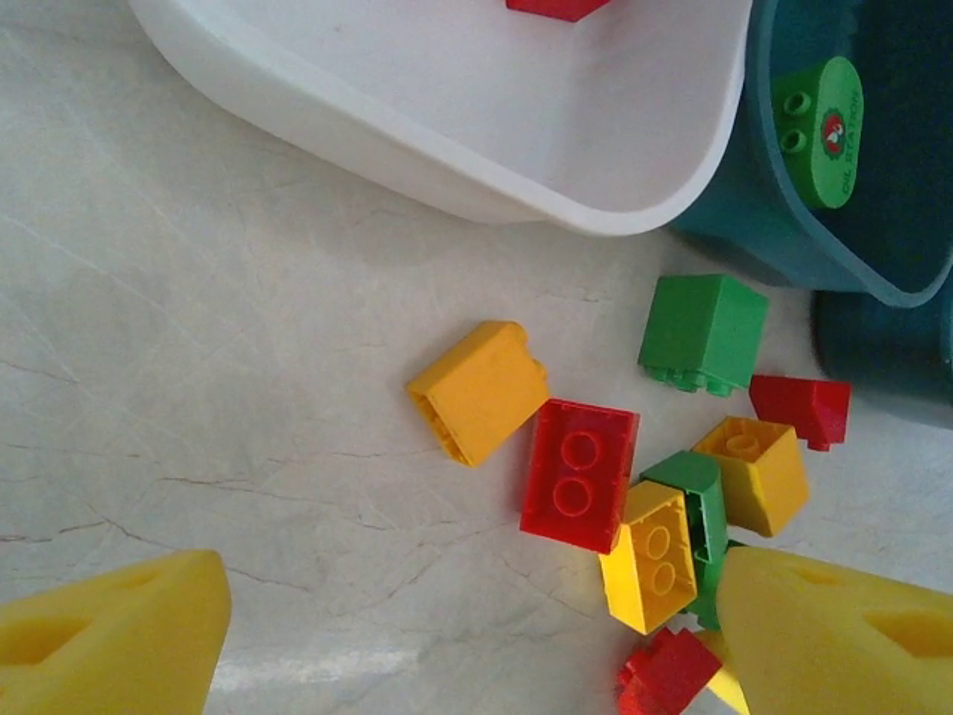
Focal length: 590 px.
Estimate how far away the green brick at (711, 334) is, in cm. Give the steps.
Real size ≈ 4.4 cm
Edges: (647, 318), (759, 346)
Size in the image = √((759 − 647)² + (346 − 318)²) = 115 px
Depth = focal length × real size ÷ size in the image = 590 × 4.4 ÷ 115 = 22.6 cm
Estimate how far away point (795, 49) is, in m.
0.28
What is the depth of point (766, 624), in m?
0.08
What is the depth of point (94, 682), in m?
0.06
